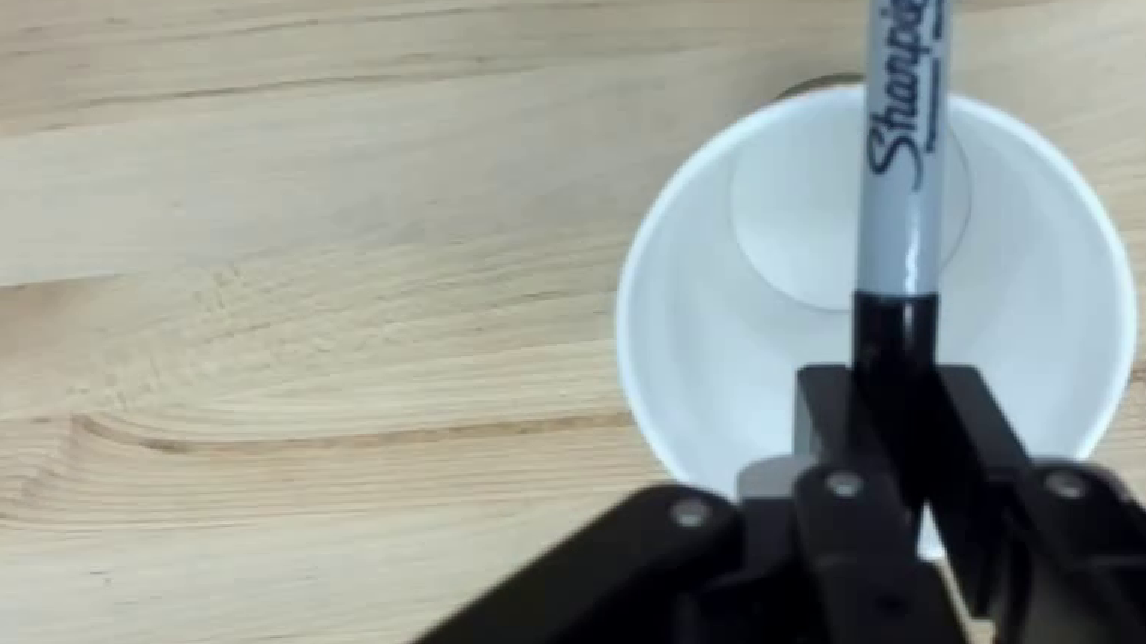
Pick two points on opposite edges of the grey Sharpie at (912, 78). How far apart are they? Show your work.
Physical span ≈ 1.2 cm
Endpoints: (866, 76), (949, 81)
Span in the image = √((949 - 866)² + (81 - 76)²) = 83 px
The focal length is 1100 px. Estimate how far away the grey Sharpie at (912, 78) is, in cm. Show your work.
Depth = focal length · physical span / span in the image = 1100 · 1.2 / 83 = 15.9 cm
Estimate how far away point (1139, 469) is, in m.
0.311
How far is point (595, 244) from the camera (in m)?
0.300
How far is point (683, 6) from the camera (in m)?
0.275
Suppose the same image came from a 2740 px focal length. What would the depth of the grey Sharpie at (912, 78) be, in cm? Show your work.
Depth = focal length · physical span / span in the image = 2740 · 1.2 / 83 = 39.6 cm
